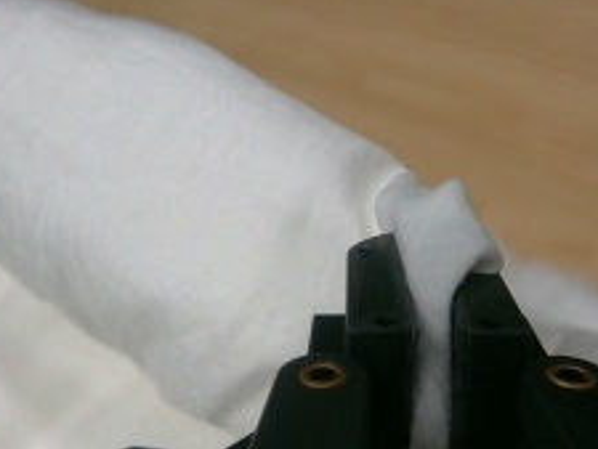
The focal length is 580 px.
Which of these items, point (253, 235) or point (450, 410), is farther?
point (253, 235)

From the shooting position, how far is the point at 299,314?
12.0 centimetres

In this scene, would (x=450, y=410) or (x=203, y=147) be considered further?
(x=203, y=147)

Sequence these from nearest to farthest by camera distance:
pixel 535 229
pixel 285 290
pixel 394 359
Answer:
pixel 394 359
pixel 285 290
pixel 535 229

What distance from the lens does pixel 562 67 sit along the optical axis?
1.015 ft

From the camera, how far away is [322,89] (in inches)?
13.51

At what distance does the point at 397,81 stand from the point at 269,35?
0.12m

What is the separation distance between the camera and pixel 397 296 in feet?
0.27

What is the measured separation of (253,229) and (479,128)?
7.49 inches

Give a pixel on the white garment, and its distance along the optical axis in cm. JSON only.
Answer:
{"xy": [437, 221], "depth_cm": 10.0}

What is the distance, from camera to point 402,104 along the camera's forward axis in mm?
315

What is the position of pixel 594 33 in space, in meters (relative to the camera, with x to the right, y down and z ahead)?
(0.172, -0.111, 0.327)

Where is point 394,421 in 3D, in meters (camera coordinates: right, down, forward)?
(0.013, 0.027, 0.077)

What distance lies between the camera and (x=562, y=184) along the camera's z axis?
0.25 metres

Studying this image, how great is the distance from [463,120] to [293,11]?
188 mm

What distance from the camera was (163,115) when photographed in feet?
0.53

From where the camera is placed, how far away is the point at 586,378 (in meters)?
0.07

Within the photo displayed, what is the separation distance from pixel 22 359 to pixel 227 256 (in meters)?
0.16
